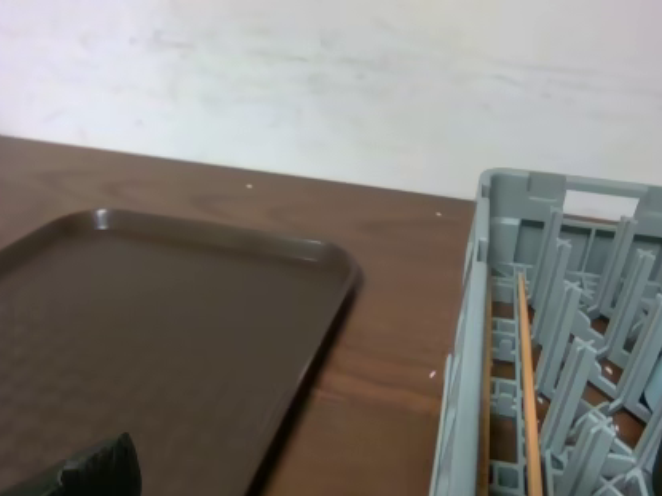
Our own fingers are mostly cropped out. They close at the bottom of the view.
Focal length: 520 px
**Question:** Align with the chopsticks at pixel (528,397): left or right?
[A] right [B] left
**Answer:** [A] right

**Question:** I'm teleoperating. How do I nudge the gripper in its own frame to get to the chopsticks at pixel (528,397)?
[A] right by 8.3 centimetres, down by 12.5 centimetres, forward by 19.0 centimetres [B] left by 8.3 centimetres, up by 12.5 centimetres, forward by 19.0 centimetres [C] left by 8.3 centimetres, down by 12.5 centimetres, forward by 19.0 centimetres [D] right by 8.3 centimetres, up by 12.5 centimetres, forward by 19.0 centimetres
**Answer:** [A] right by 8.3 centimetres, down by 12.5 centimetres, forward by 19.0 centimetres

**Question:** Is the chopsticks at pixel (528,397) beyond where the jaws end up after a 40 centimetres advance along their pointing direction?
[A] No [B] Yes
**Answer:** [A] No

